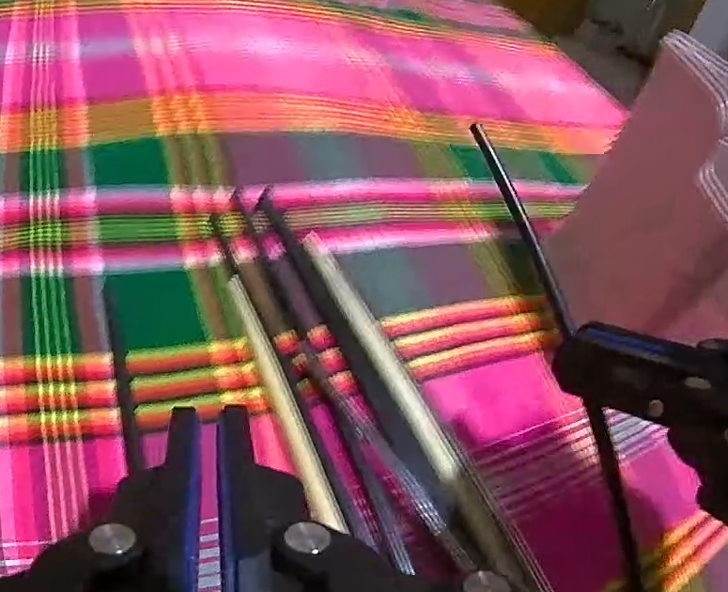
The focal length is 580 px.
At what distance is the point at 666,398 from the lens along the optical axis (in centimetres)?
14.4

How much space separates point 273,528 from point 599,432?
13.7cm

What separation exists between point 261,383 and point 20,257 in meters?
0.103

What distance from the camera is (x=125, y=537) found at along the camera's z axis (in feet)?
0.237

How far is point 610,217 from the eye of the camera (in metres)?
0.256

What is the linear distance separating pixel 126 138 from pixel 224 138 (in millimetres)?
48

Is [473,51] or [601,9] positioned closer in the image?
[473,51]

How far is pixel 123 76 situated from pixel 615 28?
3844 mm

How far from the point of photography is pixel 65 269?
0.194 metres

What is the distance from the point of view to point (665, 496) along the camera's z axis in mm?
237

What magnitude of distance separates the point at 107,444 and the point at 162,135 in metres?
0.153

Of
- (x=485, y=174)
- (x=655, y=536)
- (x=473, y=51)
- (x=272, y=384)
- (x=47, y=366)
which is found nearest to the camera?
(x=47, y=366)

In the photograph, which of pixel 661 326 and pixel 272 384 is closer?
pixel 272 384

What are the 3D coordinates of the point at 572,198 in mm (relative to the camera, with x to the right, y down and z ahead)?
(141, -61, 362)

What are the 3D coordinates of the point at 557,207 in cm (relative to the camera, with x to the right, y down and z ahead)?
(12.4, -5.3, 34.7)

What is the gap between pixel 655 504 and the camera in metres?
0.232

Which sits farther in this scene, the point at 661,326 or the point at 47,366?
the point at 661,326

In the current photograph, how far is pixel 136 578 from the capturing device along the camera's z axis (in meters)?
0.069

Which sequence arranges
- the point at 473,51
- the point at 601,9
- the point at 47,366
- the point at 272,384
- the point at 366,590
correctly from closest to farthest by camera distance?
the point at 366,590 → the point at 47,366 → the point at 272,384 → the point at 473,51 → the point at 601,9

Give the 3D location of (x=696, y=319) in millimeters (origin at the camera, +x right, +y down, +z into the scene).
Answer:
(150, 11, 226)

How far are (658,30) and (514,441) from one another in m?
4.047

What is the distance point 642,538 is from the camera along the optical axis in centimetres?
21.8

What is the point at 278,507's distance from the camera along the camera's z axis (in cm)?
9.2
